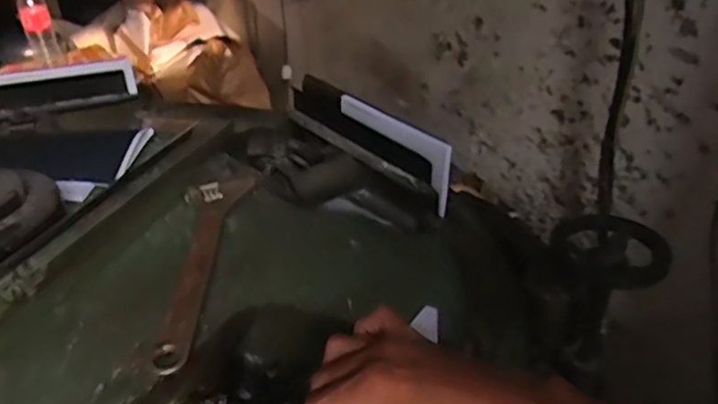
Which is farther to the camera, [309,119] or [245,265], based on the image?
[309,119]

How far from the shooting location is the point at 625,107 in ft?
4.12

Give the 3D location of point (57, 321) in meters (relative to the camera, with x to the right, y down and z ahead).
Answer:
(-0.295, 0.117, 0.636)

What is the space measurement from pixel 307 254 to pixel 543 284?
0.986 ft

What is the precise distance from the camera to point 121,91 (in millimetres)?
1291

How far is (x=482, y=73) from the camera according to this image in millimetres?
1633

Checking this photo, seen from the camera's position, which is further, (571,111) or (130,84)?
(571,111)

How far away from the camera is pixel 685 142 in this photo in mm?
1199

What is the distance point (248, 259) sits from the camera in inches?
28.98

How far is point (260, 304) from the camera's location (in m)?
0.67

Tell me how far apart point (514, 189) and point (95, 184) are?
3.518 ft

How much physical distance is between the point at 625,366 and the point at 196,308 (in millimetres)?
1125

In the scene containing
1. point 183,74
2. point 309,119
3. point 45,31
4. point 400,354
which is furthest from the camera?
point 183,74

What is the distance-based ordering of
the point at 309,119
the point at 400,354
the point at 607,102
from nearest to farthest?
the point at 400,354 → the point at 309,119 → the point at 607,102

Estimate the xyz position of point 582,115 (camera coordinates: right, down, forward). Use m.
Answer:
(0.483, -0.187, 1.406)

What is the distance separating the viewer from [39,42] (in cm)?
226.5

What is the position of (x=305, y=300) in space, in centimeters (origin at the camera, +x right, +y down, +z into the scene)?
(-5.7, 10.6, 69.9)

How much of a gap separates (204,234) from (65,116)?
65.5cm

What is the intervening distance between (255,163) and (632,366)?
3.056ft

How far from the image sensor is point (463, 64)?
5.565ft

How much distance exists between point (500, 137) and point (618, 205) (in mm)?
400

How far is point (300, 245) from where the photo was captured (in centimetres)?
77.1

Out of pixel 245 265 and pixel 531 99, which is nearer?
pixel 245 265
